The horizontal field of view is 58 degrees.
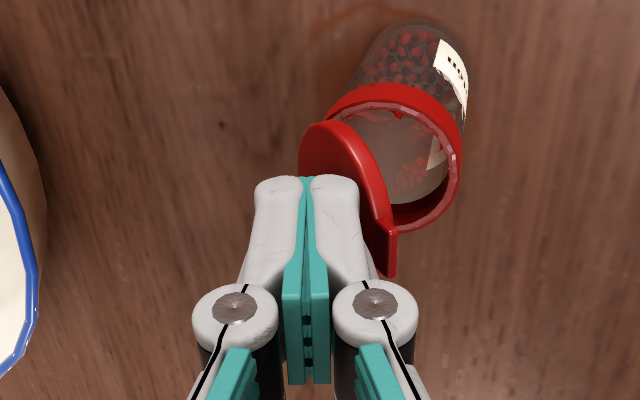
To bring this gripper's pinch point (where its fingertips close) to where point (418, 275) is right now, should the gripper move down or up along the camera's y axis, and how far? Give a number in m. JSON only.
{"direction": "down", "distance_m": 0.027}

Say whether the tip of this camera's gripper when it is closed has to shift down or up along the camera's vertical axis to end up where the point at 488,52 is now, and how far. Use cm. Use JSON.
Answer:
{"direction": "up", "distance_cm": 7.0}

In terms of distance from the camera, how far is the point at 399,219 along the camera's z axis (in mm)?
179

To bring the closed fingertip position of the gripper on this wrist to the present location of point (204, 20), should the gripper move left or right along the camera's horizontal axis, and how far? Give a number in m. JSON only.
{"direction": "left", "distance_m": 0.047}

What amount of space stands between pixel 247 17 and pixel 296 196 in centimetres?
14.1

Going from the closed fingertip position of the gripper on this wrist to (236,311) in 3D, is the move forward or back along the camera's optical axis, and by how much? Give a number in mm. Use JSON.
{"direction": "back", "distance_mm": 37}

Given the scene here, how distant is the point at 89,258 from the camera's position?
35.0 centimetres

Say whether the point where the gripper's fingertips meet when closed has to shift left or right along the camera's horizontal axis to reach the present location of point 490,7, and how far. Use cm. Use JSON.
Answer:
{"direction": "right", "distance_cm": 6.8}

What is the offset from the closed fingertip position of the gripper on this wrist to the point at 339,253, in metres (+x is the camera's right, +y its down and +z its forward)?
(0.007, -0.001, -0.023)

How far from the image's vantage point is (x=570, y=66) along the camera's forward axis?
22.4 cm

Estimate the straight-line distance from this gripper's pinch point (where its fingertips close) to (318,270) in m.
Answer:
0.026

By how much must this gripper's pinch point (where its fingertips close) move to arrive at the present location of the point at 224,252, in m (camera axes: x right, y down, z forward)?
(-0.050, 0.018, 0.184)

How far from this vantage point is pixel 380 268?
138 millimetres

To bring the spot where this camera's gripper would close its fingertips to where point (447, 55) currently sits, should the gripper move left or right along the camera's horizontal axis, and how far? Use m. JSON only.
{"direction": "right", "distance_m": 0.047}

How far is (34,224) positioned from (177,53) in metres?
0.106

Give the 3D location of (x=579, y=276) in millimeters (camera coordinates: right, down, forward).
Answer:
(122, 36, 272)

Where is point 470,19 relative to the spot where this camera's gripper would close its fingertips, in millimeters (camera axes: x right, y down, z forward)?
(61, -81, 89)

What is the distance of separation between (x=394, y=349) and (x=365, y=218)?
50 millimetres

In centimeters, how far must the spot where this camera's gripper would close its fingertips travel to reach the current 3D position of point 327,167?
2.5

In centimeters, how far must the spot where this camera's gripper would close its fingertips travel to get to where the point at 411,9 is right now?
13.2
